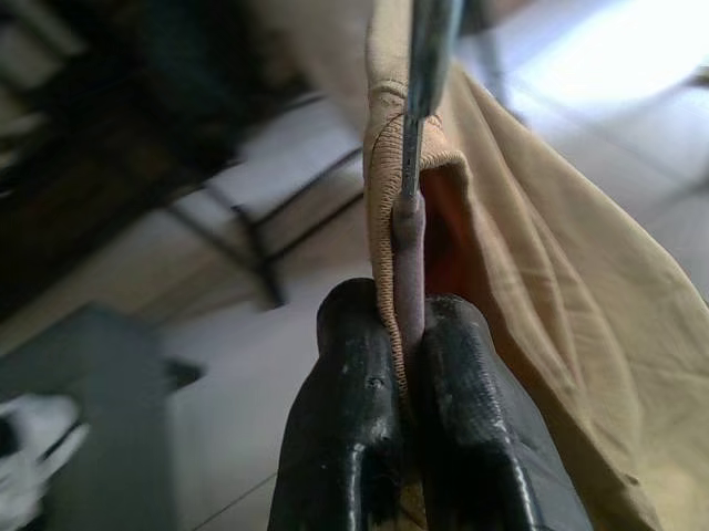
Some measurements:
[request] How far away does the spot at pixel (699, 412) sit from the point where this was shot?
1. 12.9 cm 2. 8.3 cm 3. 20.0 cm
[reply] 1.
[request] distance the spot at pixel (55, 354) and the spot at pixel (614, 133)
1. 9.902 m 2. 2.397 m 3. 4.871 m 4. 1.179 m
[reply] 4.
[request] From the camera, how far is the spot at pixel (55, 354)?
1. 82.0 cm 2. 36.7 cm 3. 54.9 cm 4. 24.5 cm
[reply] 1.
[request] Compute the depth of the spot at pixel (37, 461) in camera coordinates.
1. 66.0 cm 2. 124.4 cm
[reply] 1.
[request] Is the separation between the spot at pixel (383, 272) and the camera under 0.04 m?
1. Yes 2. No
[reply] 2.
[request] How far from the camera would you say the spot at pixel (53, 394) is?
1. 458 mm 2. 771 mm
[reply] 2.
